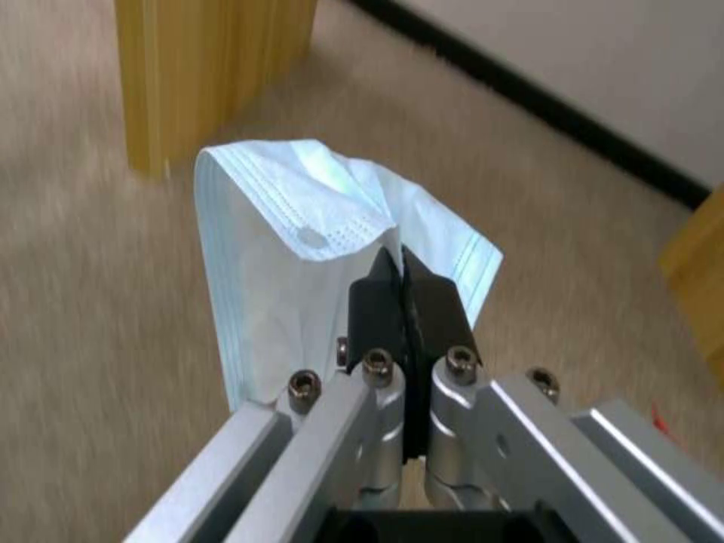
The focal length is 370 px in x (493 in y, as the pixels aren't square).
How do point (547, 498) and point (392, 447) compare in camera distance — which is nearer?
point (547, 498)

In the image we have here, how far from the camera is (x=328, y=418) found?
7.5 cm

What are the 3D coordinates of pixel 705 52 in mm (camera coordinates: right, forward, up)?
(686, 733, 330)

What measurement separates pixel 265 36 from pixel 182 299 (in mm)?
308

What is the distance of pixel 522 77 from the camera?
0.835 meters

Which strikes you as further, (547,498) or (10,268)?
(10,268)

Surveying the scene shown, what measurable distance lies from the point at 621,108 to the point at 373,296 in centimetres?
94.5

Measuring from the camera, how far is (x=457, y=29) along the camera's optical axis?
0.830m

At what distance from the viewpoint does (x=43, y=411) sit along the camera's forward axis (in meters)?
0.240

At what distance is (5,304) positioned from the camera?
264 mm

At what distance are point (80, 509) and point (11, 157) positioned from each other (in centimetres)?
25.2

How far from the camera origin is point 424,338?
103 mm

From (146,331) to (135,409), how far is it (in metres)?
0.049

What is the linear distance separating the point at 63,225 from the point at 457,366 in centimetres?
35.7

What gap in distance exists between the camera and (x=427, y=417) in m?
0.101

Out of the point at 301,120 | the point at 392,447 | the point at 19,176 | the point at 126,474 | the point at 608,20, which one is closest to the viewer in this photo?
the point at 392,447

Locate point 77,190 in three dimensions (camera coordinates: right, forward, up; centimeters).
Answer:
(-26.1, 32.9, 5.5)

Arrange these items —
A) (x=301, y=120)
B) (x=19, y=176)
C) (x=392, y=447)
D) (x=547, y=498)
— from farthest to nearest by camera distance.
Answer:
(x=301, y=120)
(x=19, y=176)
(x=392, y=447)
(x=547, y=498)

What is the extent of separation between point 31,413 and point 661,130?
3.609ft

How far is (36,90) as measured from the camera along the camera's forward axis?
36.9 cm

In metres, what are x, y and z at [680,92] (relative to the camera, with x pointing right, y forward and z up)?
(0.672, 0.773, 0.285)

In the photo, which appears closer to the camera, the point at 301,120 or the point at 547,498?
the point at 547,498

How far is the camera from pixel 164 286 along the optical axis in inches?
12.34
